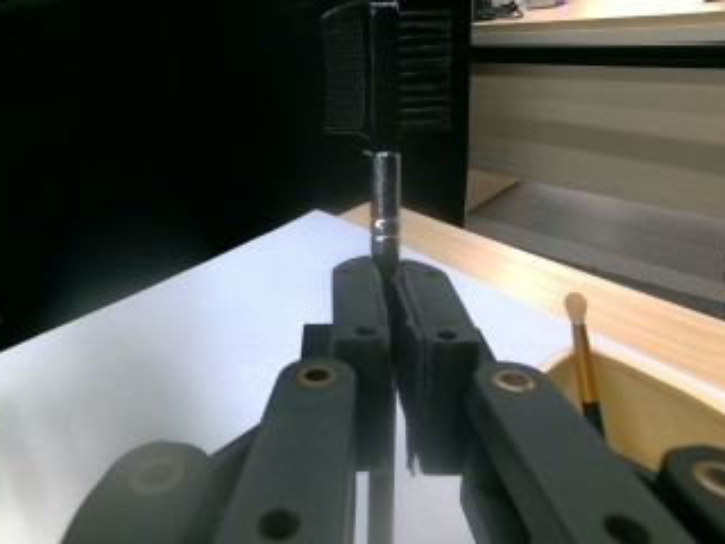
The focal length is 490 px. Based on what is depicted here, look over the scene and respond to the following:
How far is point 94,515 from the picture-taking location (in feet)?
0.155

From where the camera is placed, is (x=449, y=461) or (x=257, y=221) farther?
(x=257, y=221)

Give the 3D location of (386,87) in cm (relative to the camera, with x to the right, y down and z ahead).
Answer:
(0.4, -3.1, 8.2)

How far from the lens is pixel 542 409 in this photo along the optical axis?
63 millimetres

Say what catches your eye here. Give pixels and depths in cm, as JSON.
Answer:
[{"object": "black brush", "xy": [377, 137], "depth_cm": 8.4}, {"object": "wooden-handled brush", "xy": [578, 350], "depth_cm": 22.6}]

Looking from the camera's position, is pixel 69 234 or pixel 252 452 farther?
pixel 69 234

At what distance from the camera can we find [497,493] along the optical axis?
0.066 meters

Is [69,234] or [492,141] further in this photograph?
[492,141]

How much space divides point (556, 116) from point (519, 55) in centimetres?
46.0

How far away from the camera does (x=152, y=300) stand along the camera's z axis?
1.763 ft

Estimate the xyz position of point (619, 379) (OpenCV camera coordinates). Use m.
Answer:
(0.115, 0.048, 0.225)

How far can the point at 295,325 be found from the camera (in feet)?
1.516

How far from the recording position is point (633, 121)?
4.342 feet

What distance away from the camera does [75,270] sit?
2.709 ft

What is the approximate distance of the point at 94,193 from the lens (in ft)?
2.643

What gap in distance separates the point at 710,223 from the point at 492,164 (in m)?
0.720

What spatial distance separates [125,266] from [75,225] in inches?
4.42

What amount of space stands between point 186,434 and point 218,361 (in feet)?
0.260
